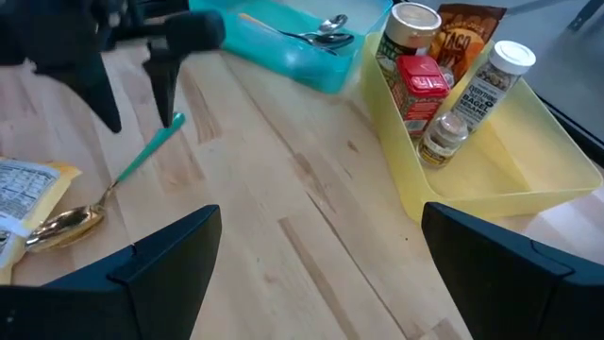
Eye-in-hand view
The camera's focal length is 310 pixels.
Query: how far do the fingers have to go forward to get to the bottle at (512,59)
I need it in mm. Number only.
Result: 249
Query: How far do I shift left or right to line up with the bottle at (512,59) in mm? Number only. Count right as positive.
Result: 213
Query: Does the yellow tray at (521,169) lie left or right of the jaws?
Result: right
Query: Estimate the distance from the camera to the yellow tray. I need it in mm. Number only.
Result: 379
